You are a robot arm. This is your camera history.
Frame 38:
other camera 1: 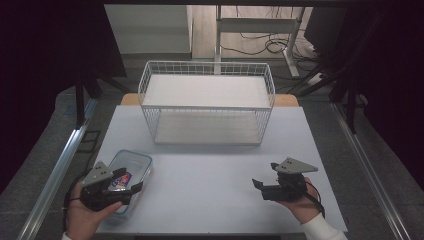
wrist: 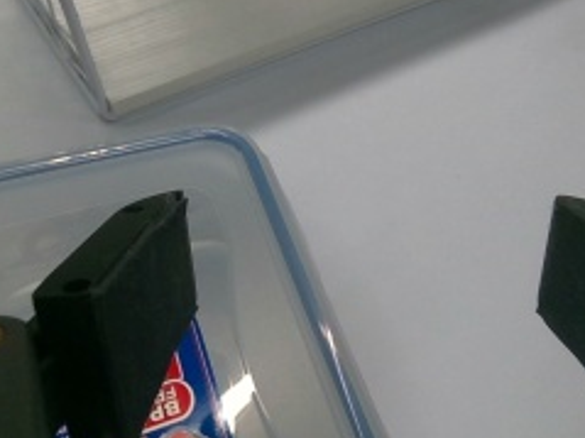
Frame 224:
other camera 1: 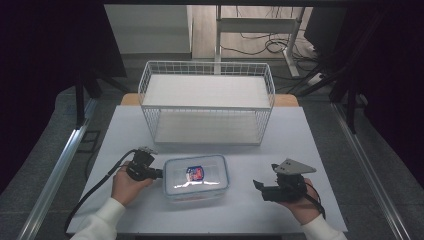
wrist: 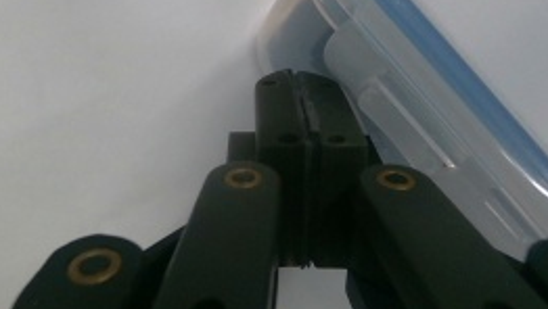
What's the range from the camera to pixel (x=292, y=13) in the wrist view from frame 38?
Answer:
approximately 348 millimeters
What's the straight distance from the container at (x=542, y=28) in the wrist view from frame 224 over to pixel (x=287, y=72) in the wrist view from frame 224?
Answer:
approximately 108 millimeters
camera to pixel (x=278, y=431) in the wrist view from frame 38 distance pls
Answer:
approximately 195 millimeters
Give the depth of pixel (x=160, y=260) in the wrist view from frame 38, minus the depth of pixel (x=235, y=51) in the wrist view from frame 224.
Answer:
-35 millimeters
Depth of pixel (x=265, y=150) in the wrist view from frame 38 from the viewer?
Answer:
approximately 285 millimeters
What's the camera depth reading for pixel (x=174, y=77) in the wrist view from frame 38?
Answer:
approximately 302 millimeters
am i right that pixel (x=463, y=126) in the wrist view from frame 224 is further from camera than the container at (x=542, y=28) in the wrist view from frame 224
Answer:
nope
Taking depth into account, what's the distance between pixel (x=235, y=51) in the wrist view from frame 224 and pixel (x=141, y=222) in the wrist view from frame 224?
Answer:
approximately 54 millimeters
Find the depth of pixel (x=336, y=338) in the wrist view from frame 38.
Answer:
approximately 219 millimeters
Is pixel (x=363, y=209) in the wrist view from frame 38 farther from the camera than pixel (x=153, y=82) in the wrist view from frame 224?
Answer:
yep
